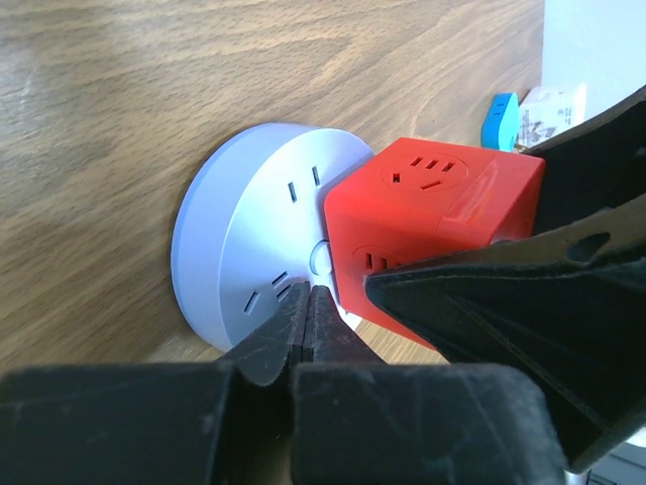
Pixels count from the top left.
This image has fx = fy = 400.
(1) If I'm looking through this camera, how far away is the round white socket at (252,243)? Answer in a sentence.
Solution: Relative to the camera, the round white socket at (252,243) sits at a depth of 126mm.
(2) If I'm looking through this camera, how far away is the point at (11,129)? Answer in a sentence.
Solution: Relative to the camera, the point at (11,129) sits at a depth of 100mm.
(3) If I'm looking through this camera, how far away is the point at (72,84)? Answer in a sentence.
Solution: Relative to the camera, the point at (72,84) sits at a depth of 108mm.
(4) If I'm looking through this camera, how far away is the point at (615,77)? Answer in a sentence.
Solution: Relative to the camera, the point at (615,77) sits at a depth of 497mm.
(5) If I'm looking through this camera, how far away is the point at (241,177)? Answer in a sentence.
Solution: Relative to the camera, the point at (241,177) sits at a depth of 123mm.
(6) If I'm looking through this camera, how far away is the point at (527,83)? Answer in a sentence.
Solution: Relative to the camera, the point at (527,83) sits at a depth of 471mm.
